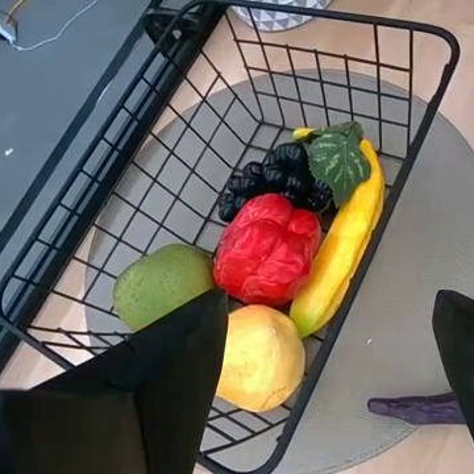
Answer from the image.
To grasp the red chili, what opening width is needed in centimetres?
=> 6.7
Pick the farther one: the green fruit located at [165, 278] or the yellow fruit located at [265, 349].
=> green fruit
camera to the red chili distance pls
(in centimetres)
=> 28.4
